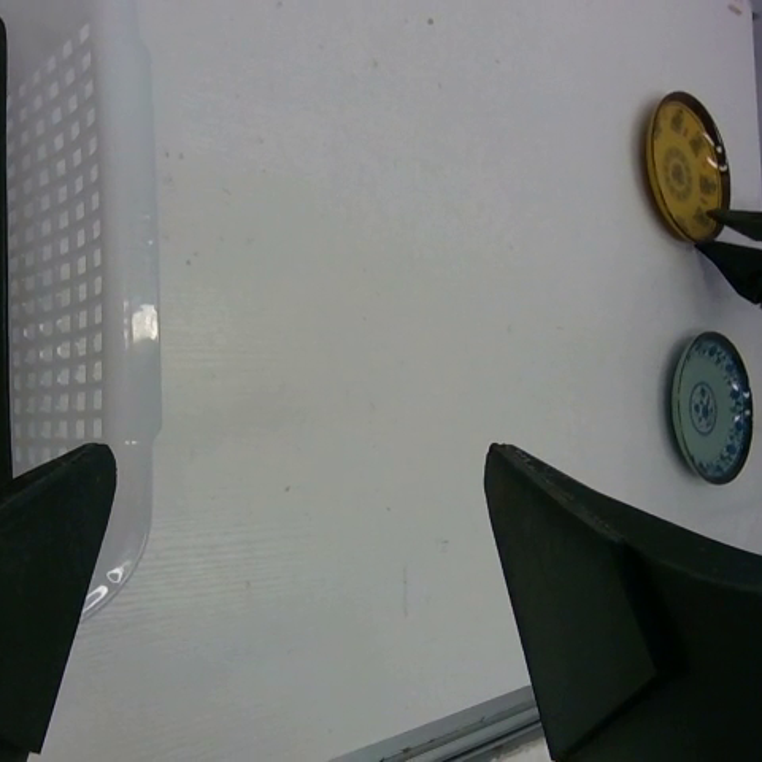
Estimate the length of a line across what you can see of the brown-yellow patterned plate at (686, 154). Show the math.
Real size: about 14.9 cm
Edge pixels: (678, 92), (696, 241)
Apparent size = sqrt((696 - 678)^2 + (241 - 92)^2) = 150 px
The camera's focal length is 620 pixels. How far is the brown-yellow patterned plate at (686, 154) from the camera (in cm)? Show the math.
Depth = focal length * real size / apparent size = 620 * 14.9 / 150 = 61.6 cm
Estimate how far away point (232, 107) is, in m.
0.349
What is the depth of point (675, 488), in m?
0.581
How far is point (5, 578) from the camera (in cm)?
10.0
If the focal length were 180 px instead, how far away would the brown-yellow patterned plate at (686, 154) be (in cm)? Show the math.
Depth = focal length * real size / apparent size = 180 * 14.9 / 150 = 17.9 cm
